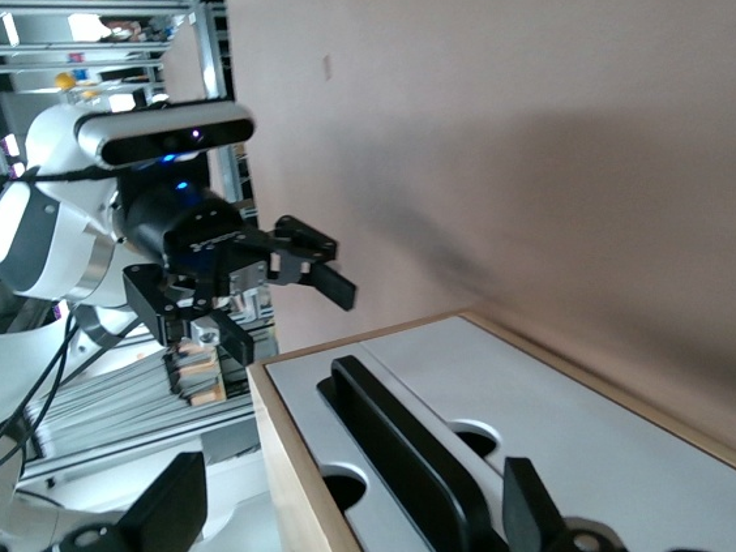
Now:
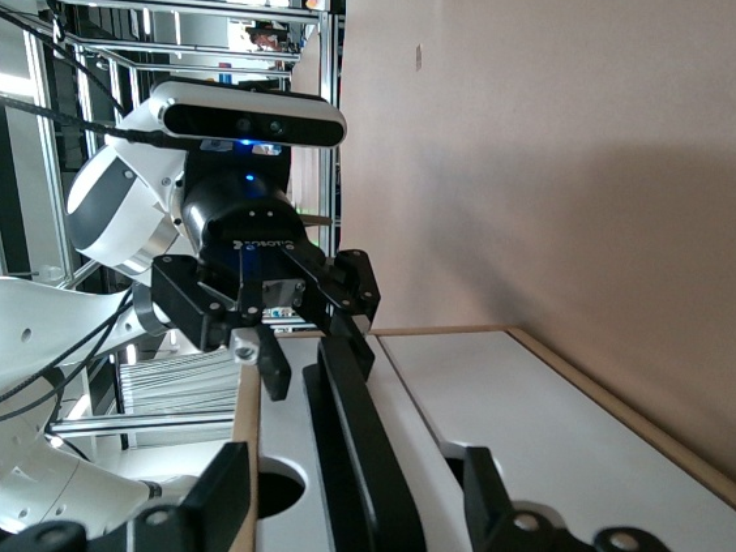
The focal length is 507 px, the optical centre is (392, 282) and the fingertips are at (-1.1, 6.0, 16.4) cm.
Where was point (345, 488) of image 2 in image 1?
[402, 478]
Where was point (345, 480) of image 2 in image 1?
[400, 471]
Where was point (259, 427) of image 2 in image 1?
[304, 440]
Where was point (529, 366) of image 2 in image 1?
[490, 345]
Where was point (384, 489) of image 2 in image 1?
[452, 475]
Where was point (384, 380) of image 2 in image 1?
[383, 379]
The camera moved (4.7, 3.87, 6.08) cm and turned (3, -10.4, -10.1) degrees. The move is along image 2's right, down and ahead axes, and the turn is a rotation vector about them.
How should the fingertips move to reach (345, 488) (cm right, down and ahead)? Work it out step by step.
Same point in image 1: (402, 478)
Lens distortion: small
Corrected for the turn = (402, 478) rotated by (-3, 10.4, 10.1) degrees = (458, 519)
Parallax in x = 458 - 345 = 113 px
Pixels from centre = 458 - 392 = 66 px
Depth = (focal length * move right - pixels from centre * move ahead) / parallax = (507 * 4.7 - 66 * 6.08) / 113 = (2382.9 - 401.28) / 113 = 1981.62 / 113 = 17.5 cm
Right of the camera = (x - centre x) * depth / focal length = (345 - 392) * 17.5 / 507 = -1.6 cm
Down from the camera = (y - centre y) * depth / focal length = (488 - 282) * 17.5 / 507 = 7.1 cm
Offset = (right, down, depth) - fingertips = (-1.6, 7.1, 17.5) - (-1.1, 6.0, 16.4) = (-0.5, 1.1, 1.1) cm
If I closed now, would that point be between the fingertips? maybe
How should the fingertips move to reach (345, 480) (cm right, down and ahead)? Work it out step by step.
Same point in image 1: (400, 471)
Lens distortion: small
Corrected for the turn = (400, 471) rotated by (-3, 10.4, 10.1) degrees = (457, 511)
Parallax in x = 457 - 345 = 112 px
Pixels from centre = 457 - 392 = 65 px
Depth = (focal length * move right - pixels from centre * move ahead) / parallax = (507 * 4.7 - 65 * 6.08) / 112 = (2382.9 - 395.2) / 112 = 1987.7 / 112 = 17.7 cm
Right of the camera = (x - centre x) * depth / focal length = (345 - 392) * 17.7 / 507 = -1.6 cm
Down from the camera = (y - centre y) * depth / focal length = (480 - 282) * 17.7 / 507 = 6.9 cm
Offset = (right, down, depth) - fingertips = (-1.6, 6.9, 17.7) - (-1.1, 6.0, 16.4) = (-0.5, 0.9, 1.3) cm
If I closed now, would that point be between the fingertips? maybe
